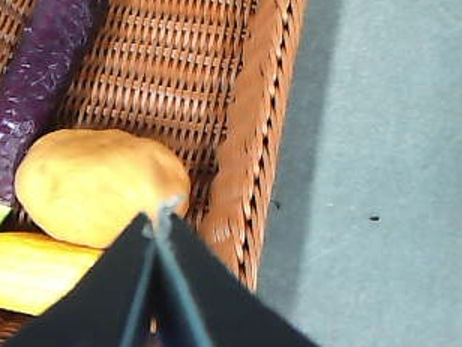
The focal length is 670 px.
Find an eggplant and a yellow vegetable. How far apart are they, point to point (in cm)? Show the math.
Eggplant: pixel (36, 93), depth ≈ 37.1 cm
Yellow vegetable: pixel (15, 269), depth ≈ 33.8 cm
Offset in the image plane ≈ 8.8 cm
Depth offset = 37.1 − 33.8 = 3.3 cm
Total distance = √(offset in the image plane² + depth offset²) = √(8.8² + 3.3²) = 9.4 cm
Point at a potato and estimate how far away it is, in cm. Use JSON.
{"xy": [101, 185], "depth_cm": 32.5}
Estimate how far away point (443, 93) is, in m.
0.39
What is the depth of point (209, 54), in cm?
40.9
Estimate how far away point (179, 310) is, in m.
0.10
